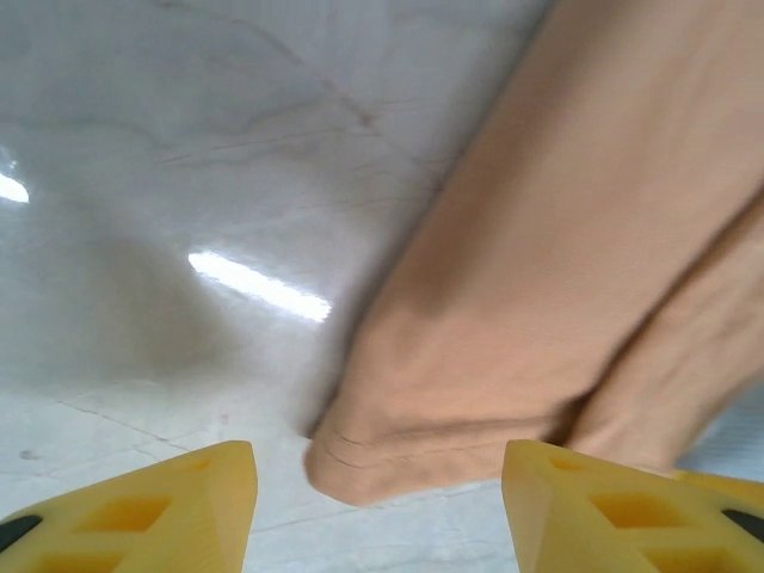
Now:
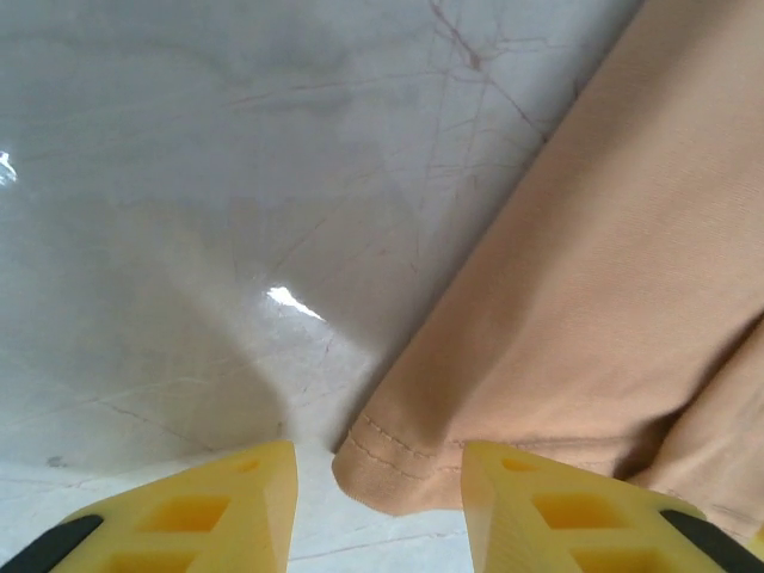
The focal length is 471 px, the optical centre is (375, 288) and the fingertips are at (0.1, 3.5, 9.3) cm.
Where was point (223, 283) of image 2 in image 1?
[167, 300]
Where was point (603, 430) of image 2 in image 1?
[523, 412]
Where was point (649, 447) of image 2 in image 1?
[567, 425]
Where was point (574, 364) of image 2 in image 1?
[491, 359]
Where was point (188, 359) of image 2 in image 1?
[140, 364]
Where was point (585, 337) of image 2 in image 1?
[499, 336]
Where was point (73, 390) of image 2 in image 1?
[40, 394]
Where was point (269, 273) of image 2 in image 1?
[208, 290]
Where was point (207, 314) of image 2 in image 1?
[156, 326]
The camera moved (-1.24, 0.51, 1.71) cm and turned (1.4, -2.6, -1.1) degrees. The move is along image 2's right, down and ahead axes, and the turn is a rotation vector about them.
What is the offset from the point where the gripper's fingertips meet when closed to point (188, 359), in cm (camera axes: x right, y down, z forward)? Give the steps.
Same point in image 1: (140, 364)
Lens distortion: small, but the shift is too small to rely on once the turn is undone
Depth by eye: about 8.1 cm
Right of the camera = (x - centre x) * depth / focal length = (188 - 375) * 8.1 / 471 = -3.2 cm
Down from the camera = (y - centre y) * depth / focal length = (359 - 288) * 8.1 / 471 = 1.2 cm
From the fingertips = (right, down, depth) - fingertips = (-3.2, 1.2, 8.1) - (0.1, 3.5, 9.3) = (-3.3, -2.3, -1.2) cm
Is that point where the fingertips would close? no
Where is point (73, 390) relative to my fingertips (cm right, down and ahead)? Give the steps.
Same point in image 1: (40, 394)
Lens distortion: small
Corrected for the turn = (40, 394) rotated by (-1.4, 2.6, 1.1) degrees = (67, 397)
Disparity in y = 397 - 390 = 7 px, too small to triangulate
Depth by eye: about 7.7 cm
Right of the camera = (x - centre x) * depth / focal length = (73 - 375) * 7.7 / 471 = -4.9 cm
Down from the camera = (y - centre y) * depth / focal length = (390 - 288) * 7.7 / 471 = 1.7 cm
From the fingertips = (right, down, depth) - fingertips = (-4.9, 1.7, 7.7) - (0.1, 3.5, 9.3) = (-5.0, -1.8, -1.6) cm
Is that point where the fingertips would close? no
